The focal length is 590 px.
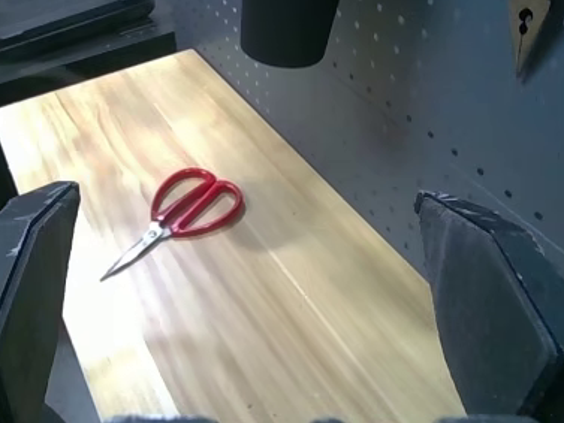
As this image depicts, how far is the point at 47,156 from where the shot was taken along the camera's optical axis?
0.649m

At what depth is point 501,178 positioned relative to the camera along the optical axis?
41.0 centimetres

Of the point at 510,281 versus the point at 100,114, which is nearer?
the point at 510,281

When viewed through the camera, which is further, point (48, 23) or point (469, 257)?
point (48, 23)

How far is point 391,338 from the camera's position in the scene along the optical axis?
491 mm

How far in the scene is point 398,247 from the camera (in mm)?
552

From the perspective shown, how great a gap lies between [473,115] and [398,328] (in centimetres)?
18.3

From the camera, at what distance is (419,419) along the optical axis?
0.443 m

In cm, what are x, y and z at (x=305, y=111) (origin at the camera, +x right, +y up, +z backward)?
(2.3, 10.2, -60.6)

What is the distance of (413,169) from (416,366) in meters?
0.152

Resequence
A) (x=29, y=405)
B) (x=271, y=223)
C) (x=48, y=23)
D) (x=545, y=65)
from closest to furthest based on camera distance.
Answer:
1. (x=29, y=405)
2. (x=545, y=65)
3. (x=271, y=223)
4. (x=48, y=23)

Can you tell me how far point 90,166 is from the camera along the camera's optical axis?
636 mm

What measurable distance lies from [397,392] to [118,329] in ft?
0.729

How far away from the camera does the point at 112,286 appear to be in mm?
518

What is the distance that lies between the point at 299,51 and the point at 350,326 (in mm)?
228

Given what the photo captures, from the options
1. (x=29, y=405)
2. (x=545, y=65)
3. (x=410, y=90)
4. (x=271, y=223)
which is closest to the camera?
(x=29, y=405)

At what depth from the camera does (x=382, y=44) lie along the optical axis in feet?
1.517

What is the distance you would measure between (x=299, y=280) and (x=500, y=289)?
434mm

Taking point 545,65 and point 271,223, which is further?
point 271,223

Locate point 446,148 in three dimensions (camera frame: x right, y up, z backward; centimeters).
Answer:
(11.7, 4.6, -44.5)

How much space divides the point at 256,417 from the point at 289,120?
326 mm

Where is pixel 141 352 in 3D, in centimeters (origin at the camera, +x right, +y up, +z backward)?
(-11.3, -11.3, -47.2)

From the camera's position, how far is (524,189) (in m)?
0.398
